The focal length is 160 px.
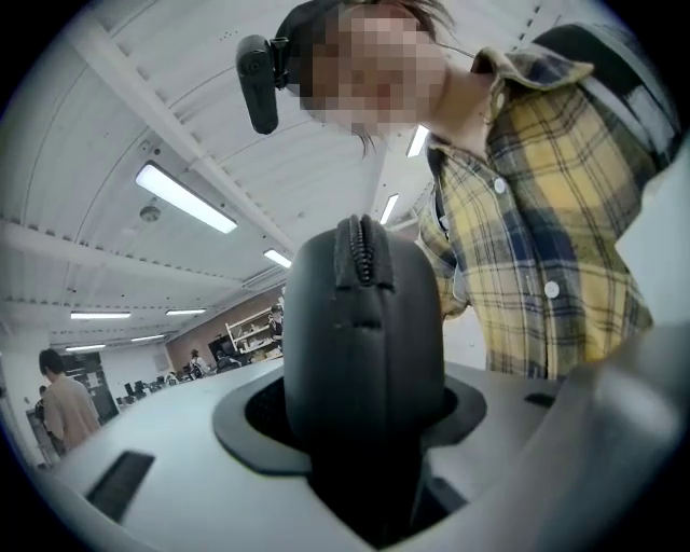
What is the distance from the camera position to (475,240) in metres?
0.193

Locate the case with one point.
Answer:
(362,346)

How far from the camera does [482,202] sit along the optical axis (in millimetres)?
168

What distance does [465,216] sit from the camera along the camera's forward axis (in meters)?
0.204

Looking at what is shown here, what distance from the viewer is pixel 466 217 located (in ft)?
0.664
